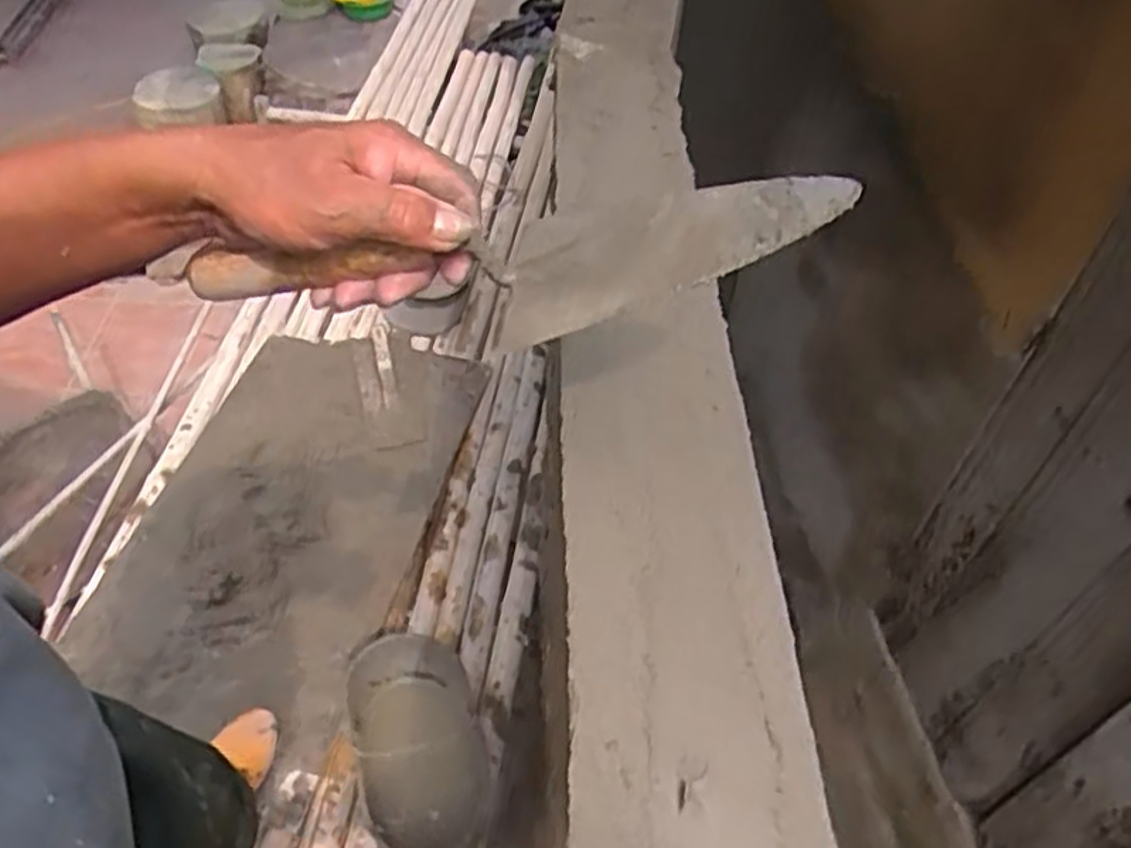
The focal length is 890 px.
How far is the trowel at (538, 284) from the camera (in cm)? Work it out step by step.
Endpoints: (189, 289), (853, 208)
True span ≈ 32.0 cm
Apparent span = √((853 - 189)² + (289 - 208)²) = 669 px
Distance from the camera = focal length × true span / apparent span = 890 × 32.0 / 669 = 42.6 cm
